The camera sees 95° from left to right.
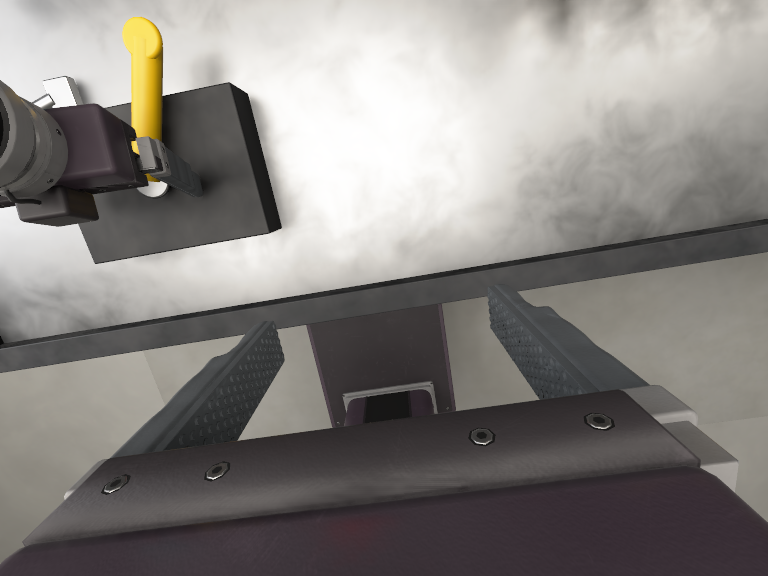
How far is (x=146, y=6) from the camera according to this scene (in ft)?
1.279

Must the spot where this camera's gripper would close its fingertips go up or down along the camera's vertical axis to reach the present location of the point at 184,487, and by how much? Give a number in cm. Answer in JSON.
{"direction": "down", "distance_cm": 1.7}

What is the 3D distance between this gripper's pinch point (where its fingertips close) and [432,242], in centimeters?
29.3

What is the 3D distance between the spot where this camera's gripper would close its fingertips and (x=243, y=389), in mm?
74

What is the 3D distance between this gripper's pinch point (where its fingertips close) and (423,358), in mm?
874

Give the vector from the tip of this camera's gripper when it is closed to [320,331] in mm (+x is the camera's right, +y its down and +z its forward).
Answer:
(-182, 106, 827)

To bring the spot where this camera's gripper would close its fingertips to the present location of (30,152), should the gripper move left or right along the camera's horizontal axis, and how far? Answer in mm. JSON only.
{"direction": "left", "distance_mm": 204}

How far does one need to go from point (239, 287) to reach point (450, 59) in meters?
0.385

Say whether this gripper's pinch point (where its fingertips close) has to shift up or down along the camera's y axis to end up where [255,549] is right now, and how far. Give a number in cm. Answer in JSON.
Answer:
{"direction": "down", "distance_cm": 1.8}

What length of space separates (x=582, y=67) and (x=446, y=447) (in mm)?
487

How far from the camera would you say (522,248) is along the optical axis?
46.0 cm

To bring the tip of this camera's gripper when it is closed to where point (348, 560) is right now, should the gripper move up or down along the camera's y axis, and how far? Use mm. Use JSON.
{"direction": "down", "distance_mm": 16}

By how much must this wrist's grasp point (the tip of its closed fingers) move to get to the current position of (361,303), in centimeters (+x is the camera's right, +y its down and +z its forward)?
(-2.8, 0.1, 27.4)

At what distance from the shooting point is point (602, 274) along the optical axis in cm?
44.2

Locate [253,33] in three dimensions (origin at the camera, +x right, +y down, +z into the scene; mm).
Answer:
(-147, -286, 396)

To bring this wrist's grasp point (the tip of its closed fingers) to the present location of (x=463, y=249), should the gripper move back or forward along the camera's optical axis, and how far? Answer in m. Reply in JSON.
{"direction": "forward", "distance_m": 0.277}

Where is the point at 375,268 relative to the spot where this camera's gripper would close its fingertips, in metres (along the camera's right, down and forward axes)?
(-0.011, -0.045, 0.287)

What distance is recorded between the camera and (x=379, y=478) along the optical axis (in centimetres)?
5.9

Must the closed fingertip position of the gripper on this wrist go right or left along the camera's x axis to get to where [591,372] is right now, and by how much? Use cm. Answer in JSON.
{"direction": "right", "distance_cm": 5.6}

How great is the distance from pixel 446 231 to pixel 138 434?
401mm
